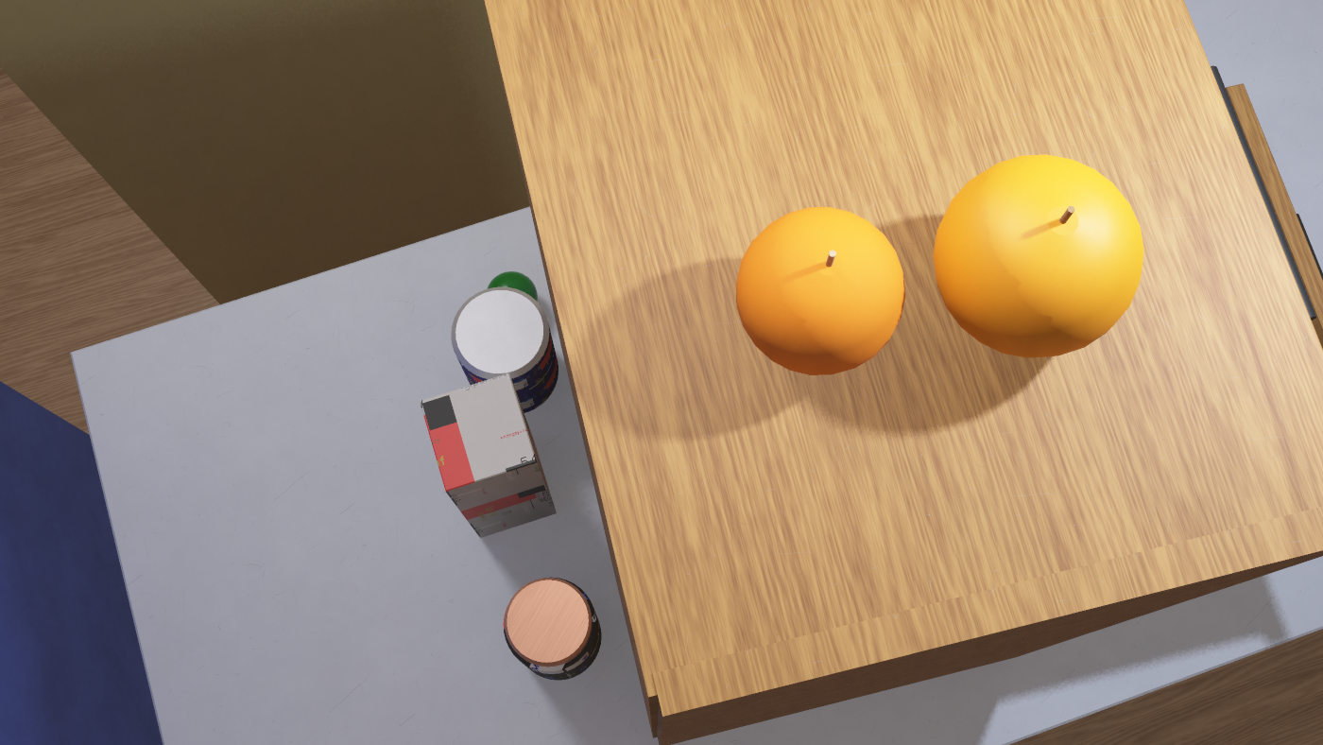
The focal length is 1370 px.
Measured point to point, the box at pixel 488,456 and the can at pixel 506,343 are 5.1 inches apart.
The jar at pixel 553,628 and point 128,193 are 33.5 inches apart.
Point 526,556 and point 1245,60 sit about 30.2 inches from each other.
